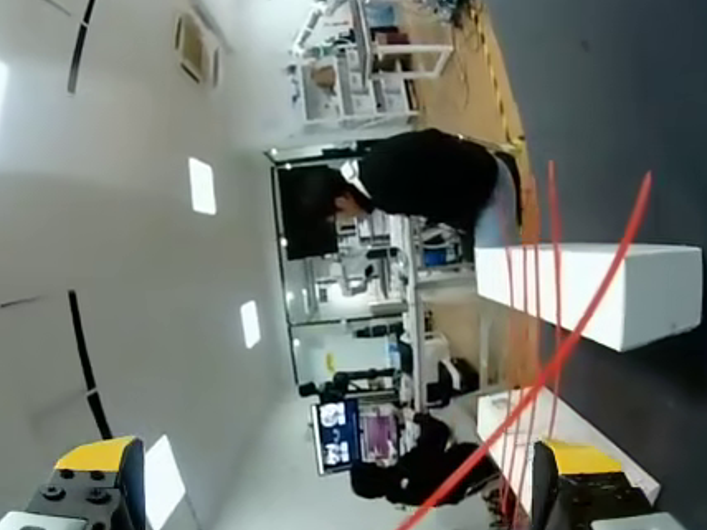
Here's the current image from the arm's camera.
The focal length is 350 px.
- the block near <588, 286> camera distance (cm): 20.7
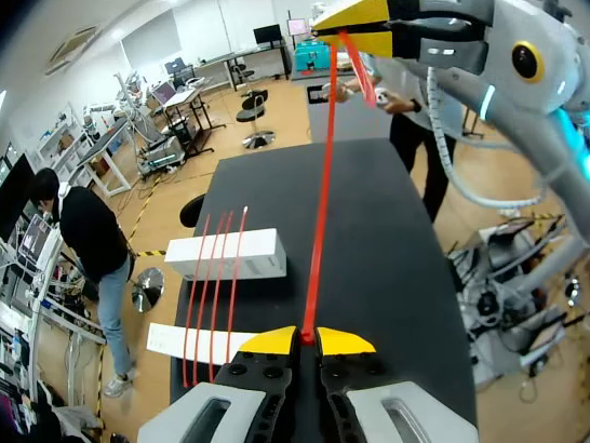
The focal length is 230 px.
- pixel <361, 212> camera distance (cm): 60.6
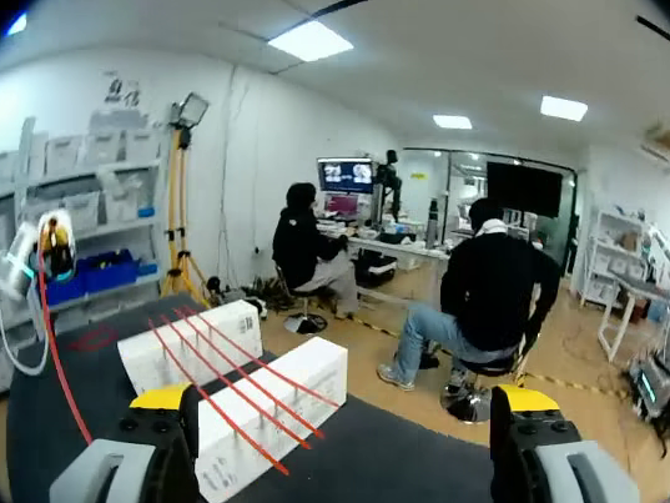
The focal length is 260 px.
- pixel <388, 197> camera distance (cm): 364.7
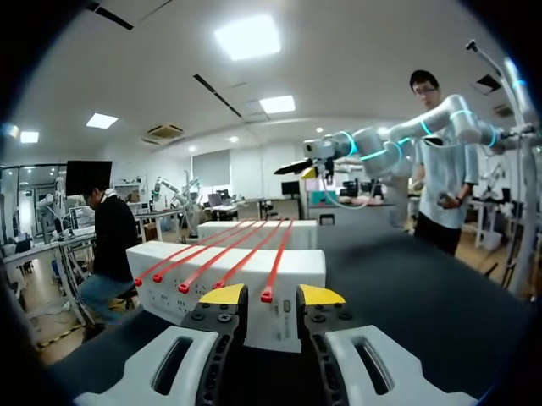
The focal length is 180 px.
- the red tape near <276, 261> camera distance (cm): 16.8
